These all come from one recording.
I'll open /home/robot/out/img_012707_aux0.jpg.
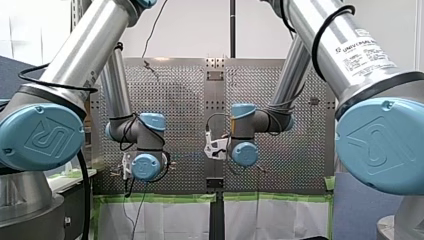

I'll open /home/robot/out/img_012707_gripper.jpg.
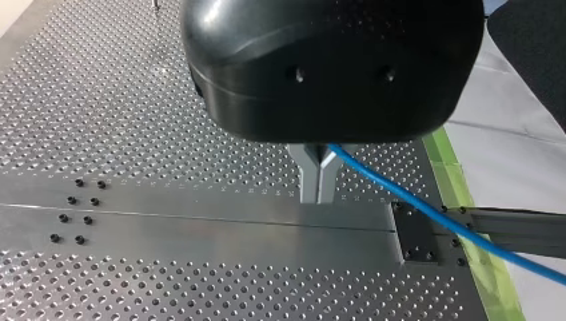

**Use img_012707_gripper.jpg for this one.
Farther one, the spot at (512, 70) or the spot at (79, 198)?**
The spot at (512, 70)

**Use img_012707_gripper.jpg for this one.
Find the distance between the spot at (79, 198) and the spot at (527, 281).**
24.3 in

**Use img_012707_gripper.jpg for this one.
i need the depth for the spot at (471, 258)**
22.0 in

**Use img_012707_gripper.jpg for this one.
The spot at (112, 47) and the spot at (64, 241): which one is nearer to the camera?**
The spot at (64, 241)

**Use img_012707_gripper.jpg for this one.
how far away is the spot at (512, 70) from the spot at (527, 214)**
18.4 in

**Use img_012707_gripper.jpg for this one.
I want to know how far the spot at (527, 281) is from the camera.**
21.6 in

